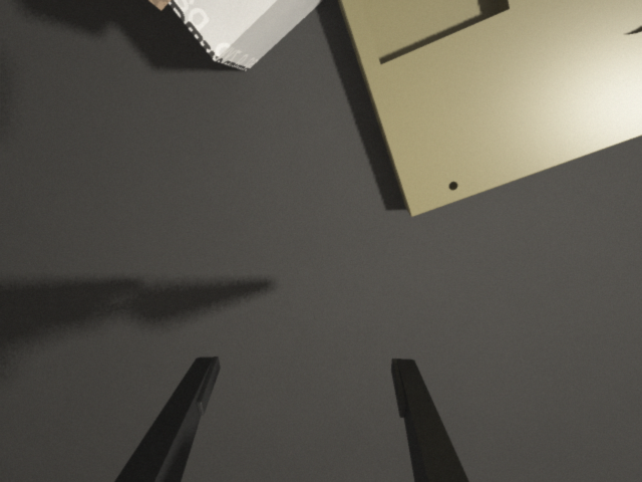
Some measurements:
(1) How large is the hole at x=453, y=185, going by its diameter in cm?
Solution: 0.4 centimetres.
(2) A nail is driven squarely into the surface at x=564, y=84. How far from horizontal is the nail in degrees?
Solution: 90 deg.
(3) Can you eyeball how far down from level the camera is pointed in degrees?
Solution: 69 deg.
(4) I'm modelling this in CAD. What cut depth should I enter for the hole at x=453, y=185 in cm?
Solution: 0.5 centimetres.
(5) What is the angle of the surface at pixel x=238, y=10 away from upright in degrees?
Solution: 90 deg.
